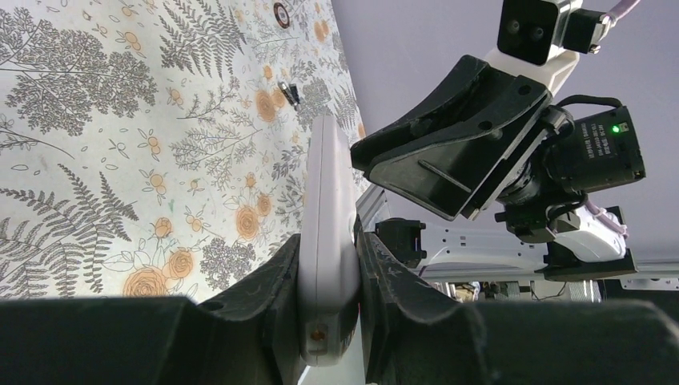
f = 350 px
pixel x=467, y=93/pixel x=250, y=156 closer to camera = Pixel x=467, y=93
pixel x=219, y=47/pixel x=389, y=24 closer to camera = Pixel x=219, y=47
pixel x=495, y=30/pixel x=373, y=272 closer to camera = Pixel x=373, y=272
